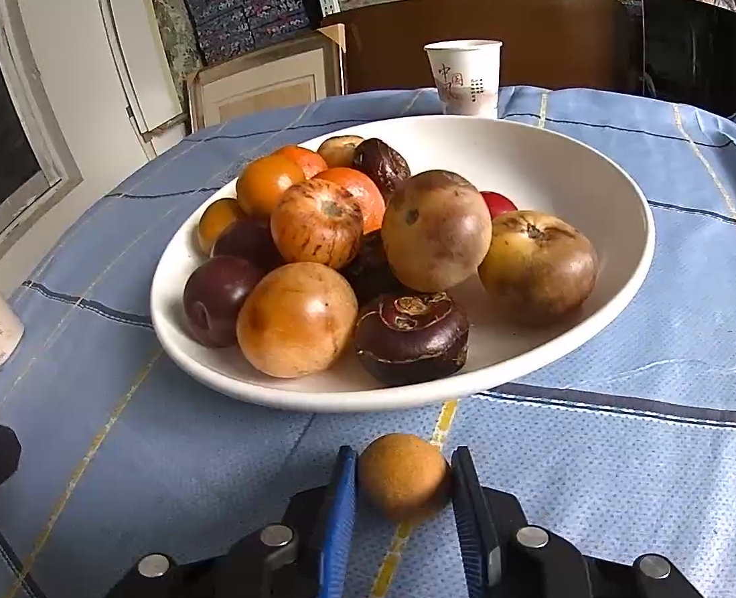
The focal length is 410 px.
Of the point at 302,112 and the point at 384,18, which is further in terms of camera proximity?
the point at 384,18

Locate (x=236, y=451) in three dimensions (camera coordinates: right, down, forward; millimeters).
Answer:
(-53, 58, 149)

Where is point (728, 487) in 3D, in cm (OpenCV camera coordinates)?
(12.3, 6.0, 8.9)

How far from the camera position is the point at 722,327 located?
13.8cm

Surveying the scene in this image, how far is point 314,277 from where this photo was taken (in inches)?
5.51

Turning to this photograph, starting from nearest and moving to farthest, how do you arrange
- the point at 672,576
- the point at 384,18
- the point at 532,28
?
1. the point at 672,576
2. the point at 532,28
3. the point at 384,18

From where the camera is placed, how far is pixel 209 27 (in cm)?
128.9

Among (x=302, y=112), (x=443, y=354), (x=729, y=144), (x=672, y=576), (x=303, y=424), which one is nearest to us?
(x=672, y=576)

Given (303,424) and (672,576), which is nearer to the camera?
(672,576)

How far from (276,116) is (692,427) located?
1.938 ft

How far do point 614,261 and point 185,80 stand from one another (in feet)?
5.59

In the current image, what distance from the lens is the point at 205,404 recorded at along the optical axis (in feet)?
0.56

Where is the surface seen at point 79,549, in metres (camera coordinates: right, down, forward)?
(-0.134, 0.103, 0.125)

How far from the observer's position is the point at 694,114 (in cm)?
33.7

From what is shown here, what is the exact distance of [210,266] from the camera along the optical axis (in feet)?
0.54

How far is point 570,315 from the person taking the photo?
0.431 ft

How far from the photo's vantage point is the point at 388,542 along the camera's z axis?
111mm

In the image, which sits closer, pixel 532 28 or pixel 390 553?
pixel 390 553

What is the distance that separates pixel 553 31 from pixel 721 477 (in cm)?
118.2

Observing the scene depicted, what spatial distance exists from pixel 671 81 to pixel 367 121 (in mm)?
890

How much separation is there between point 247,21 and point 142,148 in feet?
1.97

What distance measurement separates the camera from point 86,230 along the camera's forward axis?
16.04 inches

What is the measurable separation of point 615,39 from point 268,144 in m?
0.99
